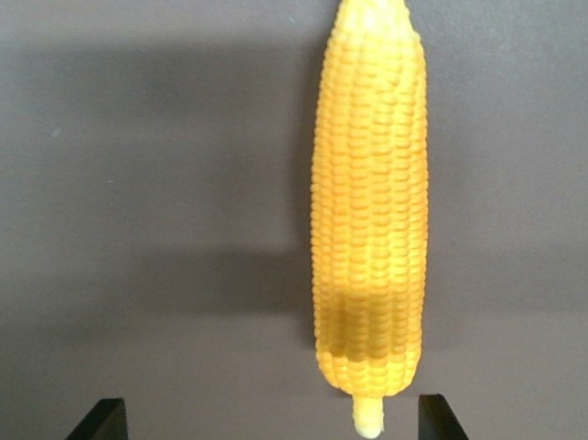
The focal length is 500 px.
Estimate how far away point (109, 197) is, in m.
0.239
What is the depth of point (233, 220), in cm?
24.0
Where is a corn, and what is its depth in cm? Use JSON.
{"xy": [370, 169], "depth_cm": 18.6}
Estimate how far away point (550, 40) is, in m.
0.205
